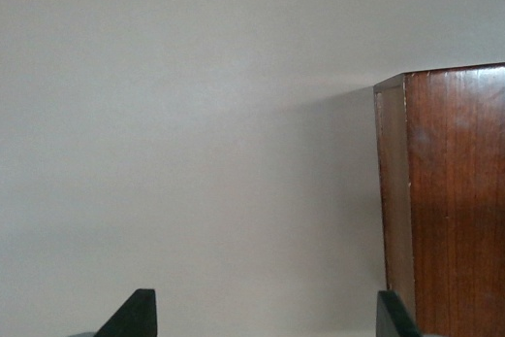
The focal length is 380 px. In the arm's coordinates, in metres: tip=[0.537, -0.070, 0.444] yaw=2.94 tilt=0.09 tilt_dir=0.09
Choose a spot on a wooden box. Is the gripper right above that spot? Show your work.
Wooden box: at (500, 223)
Where the gripper would land: (307, 175)
Offset right in the picture ≈ 0.208 m
Offset up in the picture ≈ -0.025 m
Picture right, in the arm's axes = (cos(yaw), sin(yaw)) = (cos(2.94), sin(2.94)) = (-0.980, 0.200)
Picture up, in the arm's axes = (-sin(yaw), cos(yaw)) = (-0.200, -0.980)
Move = offset right × picture right + offset up × picture up = 0.208 × (-0.980, 0.200) + (-0.025) × (-0.200, -0.980) = (-0.199, 0.066) m
New position = tip + move = (0.537, -0.070) + (-0.199, 0.066) = (0.338, -0.004) m
Distance to move = √((-0.199)² + 0.066²) = 0.210 m
Lined up (within 0.02 m)? 0.210 ≥ 0.02, so no
